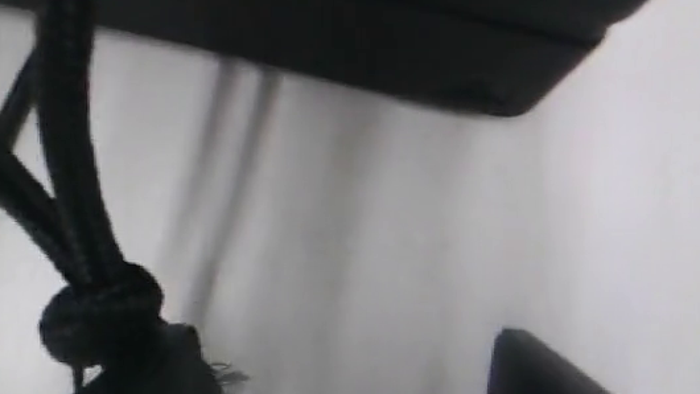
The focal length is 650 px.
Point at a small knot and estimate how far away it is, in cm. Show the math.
Location: (101, 325)
Endpoints: (91, 288), (118, 359)
Size in pixels = sqrt((118 - 91)^2 + (359 - 288)^2) = 76 px
True size: about 1.3 cm
Distance = focal length * true size / size in pixels = 650 * 1.3 / 76 = 11.1 cm
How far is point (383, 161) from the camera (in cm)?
23.4
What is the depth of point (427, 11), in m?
0.18
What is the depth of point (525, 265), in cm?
23.0
